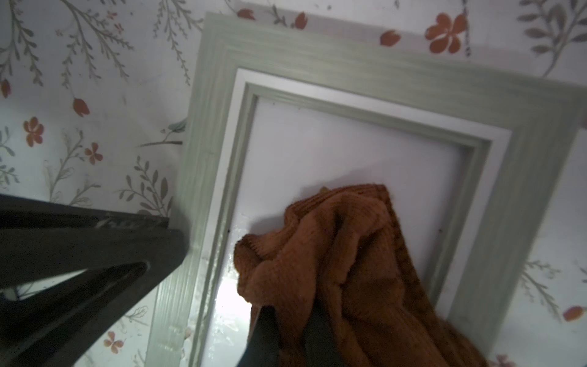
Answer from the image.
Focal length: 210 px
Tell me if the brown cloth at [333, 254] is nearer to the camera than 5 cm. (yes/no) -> no
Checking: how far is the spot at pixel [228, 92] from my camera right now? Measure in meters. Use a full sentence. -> The camera is separated from the spot at pixel [228, 92] by 0.093 m.
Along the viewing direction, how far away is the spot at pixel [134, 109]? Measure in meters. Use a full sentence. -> The spot at pixel [134, 109] has a depth from the camera of 0.118 m.
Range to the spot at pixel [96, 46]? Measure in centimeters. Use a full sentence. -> Measured from the camera, the spot at pixel [96, 46] is 11.8 cm away.
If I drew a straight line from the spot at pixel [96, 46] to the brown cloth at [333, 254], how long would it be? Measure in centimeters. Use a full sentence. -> The spot at pixel [96, 46] and the brown cloth at [333, 254] sit about 16.8 cm from each other.
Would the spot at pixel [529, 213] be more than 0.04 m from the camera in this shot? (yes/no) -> yes
